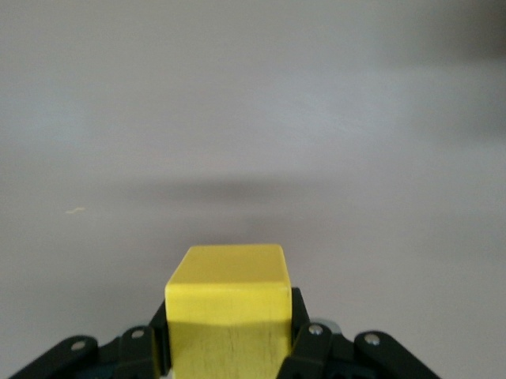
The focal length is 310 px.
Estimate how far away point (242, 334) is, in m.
0.132
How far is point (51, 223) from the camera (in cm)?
43.6
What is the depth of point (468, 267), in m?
0.398
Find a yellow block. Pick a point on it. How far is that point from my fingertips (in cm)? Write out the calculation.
Where the fingertips would meet: at (234, 302), depth ≈ 16.4 cm
Yellow block: at (229, 292), depth ≈ 13.1 cm
Ahead = object depth - fingertip depth = 13.1 - 16.4 = -3.3 cm
Right of the fingertips ≈ 0.0 cm
Down from the fingertips ≈ -1.6 cm
Straight-line distance = √(ahead² + right² + down²) = √((-3.3)² + 0.0² + (-1.6)²) = 3.7 cm
